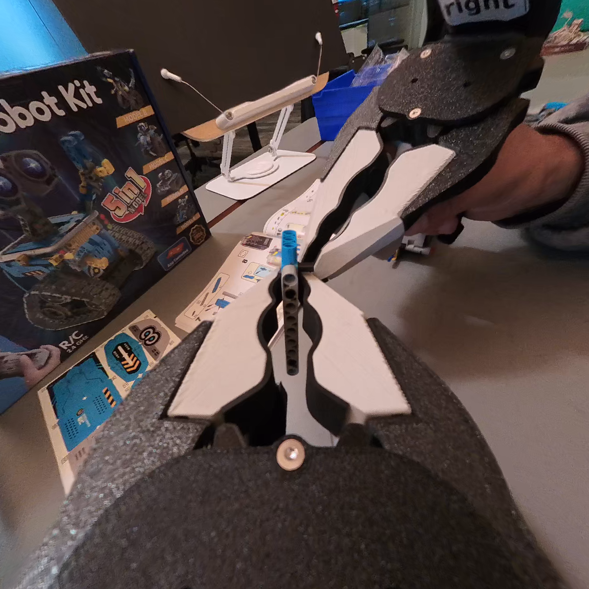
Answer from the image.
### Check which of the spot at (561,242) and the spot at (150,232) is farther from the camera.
The spot at (150,232).

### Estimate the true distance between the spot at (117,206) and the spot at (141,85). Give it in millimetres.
Approx. 127 mm.

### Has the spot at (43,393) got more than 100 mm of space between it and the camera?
Yes.

